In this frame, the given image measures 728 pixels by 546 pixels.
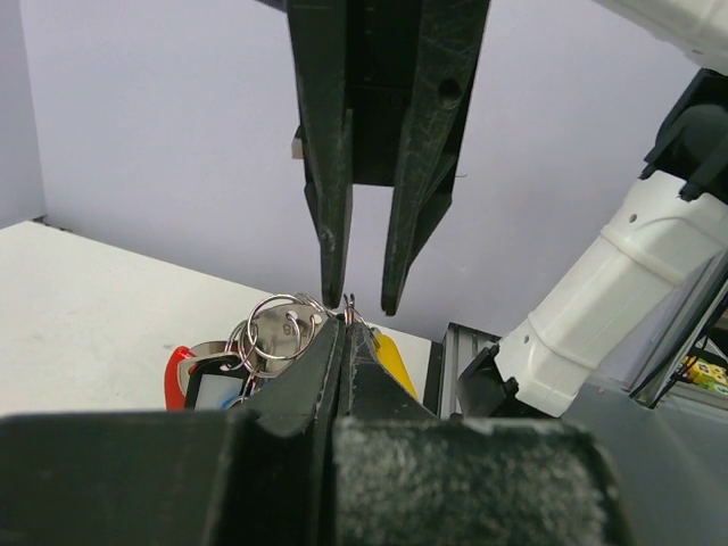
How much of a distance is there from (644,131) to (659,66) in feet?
0.237

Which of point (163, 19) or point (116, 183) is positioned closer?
point (163, 19)

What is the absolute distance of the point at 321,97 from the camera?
0.517 ft

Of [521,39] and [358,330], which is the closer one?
[358,330]

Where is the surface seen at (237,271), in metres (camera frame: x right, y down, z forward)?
(-0.212, -0.012, 0.762)

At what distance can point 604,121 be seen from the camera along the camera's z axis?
549 mm

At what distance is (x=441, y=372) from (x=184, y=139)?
519mm

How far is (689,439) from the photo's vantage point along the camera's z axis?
595 millimetres

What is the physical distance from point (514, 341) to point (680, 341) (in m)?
0.379

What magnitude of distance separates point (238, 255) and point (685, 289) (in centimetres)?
66.1

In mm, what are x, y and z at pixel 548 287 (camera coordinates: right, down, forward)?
(275, 13, 656)

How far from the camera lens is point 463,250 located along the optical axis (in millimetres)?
662

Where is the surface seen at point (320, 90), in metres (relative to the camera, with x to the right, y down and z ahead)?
(-0.015, -0.066, 0.157)

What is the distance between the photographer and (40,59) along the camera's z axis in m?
0.681

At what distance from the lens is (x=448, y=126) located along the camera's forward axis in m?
0.157

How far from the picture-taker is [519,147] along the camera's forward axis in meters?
0.585

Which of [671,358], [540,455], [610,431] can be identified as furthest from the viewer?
[671,358]

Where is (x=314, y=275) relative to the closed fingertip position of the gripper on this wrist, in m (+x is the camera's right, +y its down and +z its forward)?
(-0.072, -0.021, 0.584)

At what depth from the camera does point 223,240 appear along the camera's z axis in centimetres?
74.3

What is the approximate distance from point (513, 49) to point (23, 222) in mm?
796

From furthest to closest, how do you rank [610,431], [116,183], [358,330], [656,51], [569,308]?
[116,183] → [610,431] → [656,51] → [569,308] → [358,330]

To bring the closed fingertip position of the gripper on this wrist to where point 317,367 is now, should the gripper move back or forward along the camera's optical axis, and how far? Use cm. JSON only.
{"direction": "back", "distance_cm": 4.9}

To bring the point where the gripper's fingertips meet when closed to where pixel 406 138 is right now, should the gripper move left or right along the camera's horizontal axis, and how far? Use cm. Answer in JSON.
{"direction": "right", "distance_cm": 2.1}

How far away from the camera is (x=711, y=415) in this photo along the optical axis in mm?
652

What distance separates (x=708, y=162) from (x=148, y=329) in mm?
586

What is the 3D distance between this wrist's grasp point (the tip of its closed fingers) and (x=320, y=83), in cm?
8.6

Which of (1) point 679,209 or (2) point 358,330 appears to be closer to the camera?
(2) point 358,330
